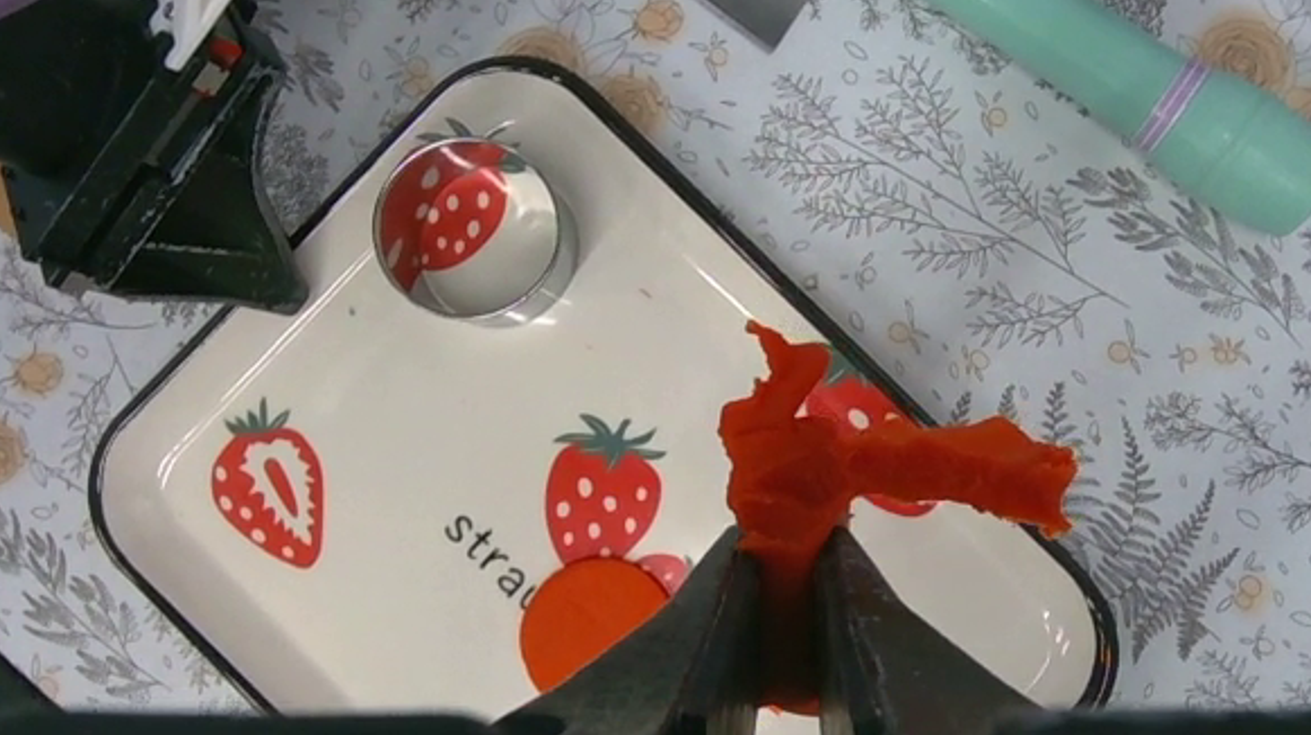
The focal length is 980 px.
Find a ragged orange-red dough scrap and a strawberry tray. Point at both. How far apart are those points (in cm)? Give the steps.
Ragged orange-red dough scrap: at (806, 470), depth: about 13.7 cm
Strawberry tray: at (373, 454), depth: about 40.1 cm
Offset across the image: about 17.5 cm
Depth offset = 40.1 - 13.7 = 26.4 cm
Straight-line distance = sqrt(offset across the image^2 + depth offset^2) = sqrt(17.5^2 + 26.4^2) = 31.7 cm
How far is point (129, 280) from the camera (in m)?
0.32
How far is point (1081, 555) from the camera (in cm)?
38.8
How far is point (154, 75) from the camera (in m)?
0.27
